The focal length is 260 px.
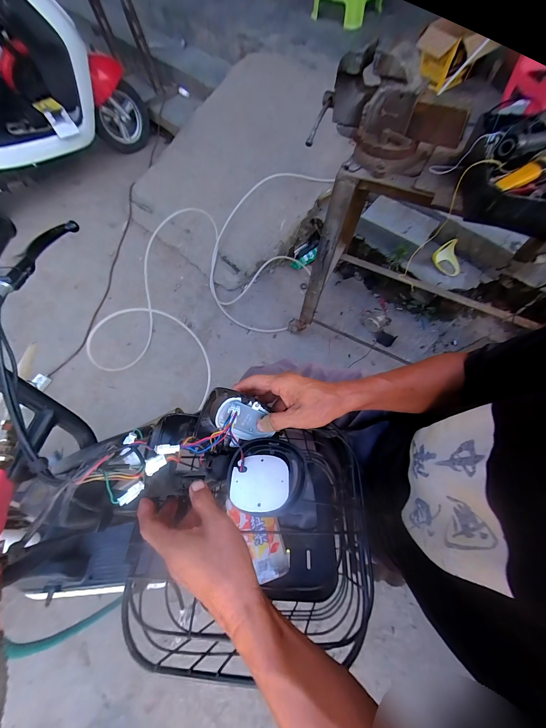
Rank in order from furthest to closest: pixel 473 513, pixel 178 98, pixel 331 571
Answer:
pixel 178 98 → pixel 331 571 → pixel 473 513

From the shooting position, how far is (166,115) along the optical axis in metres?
1.799

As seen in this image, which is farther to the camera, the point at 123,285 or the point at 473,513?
the point at 123,285

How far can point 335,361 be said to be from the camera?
124.3cm

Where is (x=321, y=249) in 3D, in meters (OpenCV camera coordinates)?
(0.166, -0.395, 0.890)

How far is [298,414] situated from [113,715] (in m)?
1.259

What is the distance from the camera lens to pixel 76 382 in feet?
4.170

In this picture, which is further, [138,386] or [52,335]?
[52,335]

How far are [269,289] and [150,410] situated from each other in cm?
86.8

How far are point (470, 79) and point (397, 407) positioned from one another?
199.8cm

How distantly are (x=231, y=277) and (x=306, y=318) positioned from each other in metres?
0.491

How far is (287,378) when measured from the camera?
13.69 inches

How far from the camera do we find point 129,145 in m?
1.812

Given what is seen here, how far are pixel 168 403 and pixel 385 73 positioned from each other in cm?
131.9

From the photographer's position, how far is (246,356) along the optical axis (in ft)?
4.212

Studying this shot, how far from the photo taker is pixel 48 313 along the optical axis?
1.426 m

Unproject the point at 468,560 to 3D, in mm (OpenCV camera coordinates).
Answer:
(178, 180, 235)

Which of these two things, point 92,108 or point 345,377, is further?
point 92,108

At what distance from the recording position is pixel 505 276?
1.229m

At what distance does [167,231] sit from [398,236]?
49.15 inches

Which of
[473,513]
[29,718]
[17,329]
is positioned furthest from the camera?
[17,329]

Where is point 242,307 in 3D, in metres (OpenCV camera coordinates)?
(-0.159, -0.299, 1.354)

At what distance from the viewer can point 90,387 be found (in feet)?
4.077
